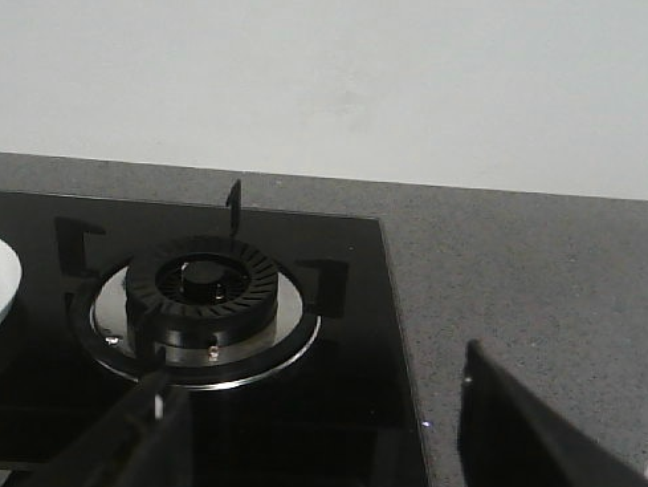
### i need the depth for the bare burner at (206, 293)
~46 cm

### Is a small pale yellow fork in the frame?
no

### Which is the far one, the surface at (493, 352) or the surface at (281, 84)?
the surface at (281, 84)

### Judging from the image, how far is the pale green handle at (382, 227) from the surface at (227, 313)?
I can't find the pale green handle in this picture.

